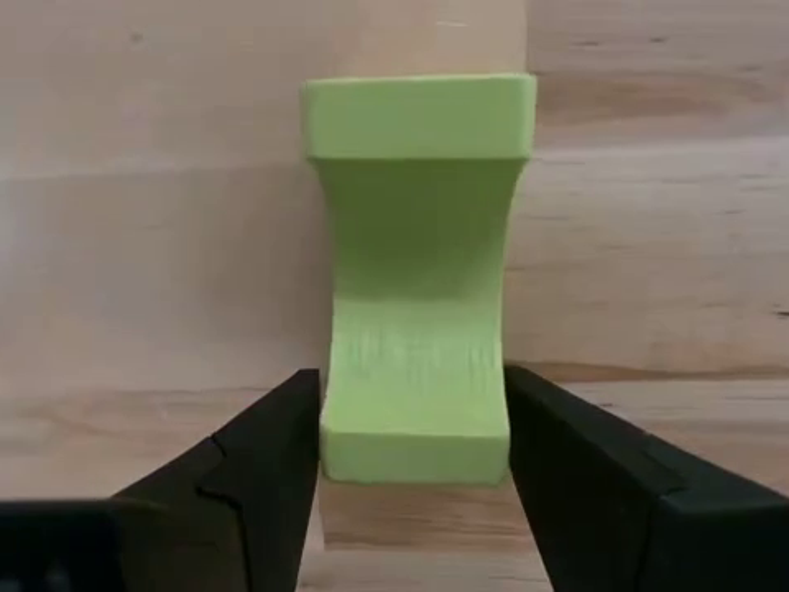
What's the left/right, up/down, in/out move that gets the jaws onto the green block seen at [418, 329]? 0.1 inches left, 0.7 inches up and 0.5 inches back
